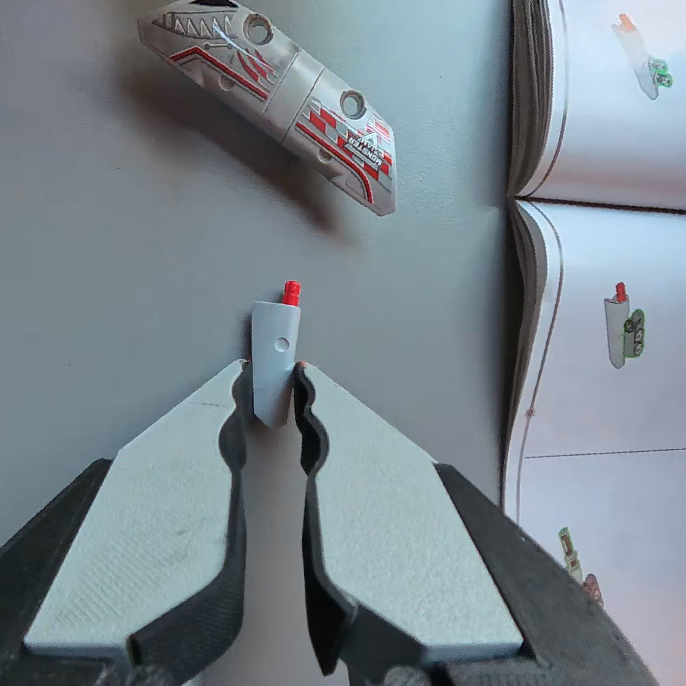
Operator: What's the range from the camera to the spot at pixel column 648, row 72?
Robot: The spot at pixel column 648, row 72 sits about 195 mm away.
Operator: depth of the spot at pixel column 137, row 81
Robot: The camera is 147 mm from the spot at pixel column 137, row 81.
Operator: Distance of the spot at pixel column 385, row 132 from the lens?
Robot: Around 158 mm.
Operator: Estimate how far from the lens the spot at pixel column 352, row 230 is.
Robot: I'd estimate 169 mm.
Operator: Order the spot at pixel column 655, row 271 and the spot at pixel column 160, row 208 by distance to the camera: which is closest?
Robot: That would be the spot at pixel column 160, row 208.
